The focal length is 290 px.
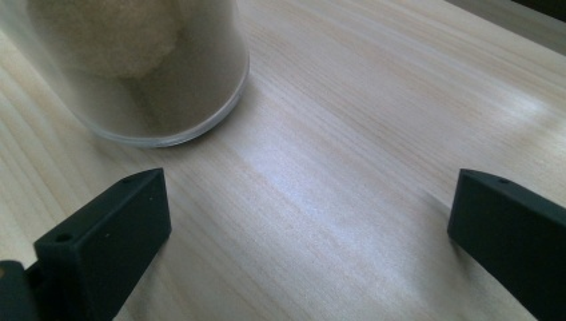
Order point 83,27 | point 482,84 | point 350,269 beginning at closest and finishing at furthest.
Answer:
1. point 83,27
2. point 350,269
3. point 482,84

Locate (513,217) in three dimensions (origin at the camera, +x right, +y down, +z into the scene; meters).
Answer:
(0.059, 0.015, 0.074)

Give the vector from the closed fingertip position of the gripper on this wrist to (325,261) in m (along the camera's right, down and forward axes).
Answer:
(0.010, 0.037, 0.014)

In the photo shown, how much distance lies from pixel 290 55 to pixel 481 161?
122 millimetres

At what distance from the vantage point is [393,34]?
7.42 inches

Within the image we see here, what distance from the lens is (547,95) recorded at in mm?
164

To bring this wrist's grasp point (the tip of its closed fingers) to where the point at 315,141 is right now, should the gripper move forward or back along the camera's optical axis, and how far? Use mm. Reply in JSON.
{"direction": "forward", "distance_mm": 41}

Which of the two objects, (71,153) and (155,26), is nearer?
(155,26)

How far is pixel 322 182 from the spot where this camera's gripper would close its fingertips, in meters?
0.03

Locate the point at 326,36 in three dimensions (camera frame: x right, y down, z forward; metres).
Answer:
(0.029, -0.080, 0.189)

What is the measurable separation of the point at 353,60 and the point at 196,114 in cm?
10.1

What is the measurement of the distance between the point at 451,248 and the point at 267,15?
6.99 inches

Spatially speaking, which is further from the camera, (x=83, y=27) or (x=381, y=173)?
(x=381, y=173)

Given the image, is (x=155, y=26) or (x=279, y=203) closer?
(x=155, y=26)

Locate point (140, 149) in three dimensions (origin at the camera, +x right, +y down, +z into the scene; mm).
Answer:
(-75, -6, 154)

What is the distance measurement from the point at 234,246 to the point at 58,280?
76mm

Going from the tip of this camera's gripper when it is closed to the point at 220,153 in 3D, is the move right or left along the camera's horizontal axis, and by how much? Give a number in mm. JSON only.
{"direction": "left", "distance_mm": 41}

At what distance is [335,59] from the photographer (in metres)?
0.18

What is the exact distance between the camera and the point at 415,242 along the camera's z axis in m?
0.13

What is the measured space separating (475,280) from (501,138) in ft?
0.25

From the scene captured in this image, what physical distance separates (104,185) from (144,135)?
0.109ft

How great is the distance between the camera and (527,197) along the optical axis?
75 millimetres

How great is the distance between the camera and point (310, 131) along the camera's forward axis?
0.512 feet

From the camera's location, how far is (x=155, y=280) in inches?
4.81

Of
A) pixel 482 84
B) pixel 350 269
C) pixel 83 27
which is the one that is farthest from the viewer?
pixel 482 84

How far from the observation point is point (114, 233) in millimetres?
70

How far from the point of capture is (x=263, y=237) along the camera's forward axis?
0.13m
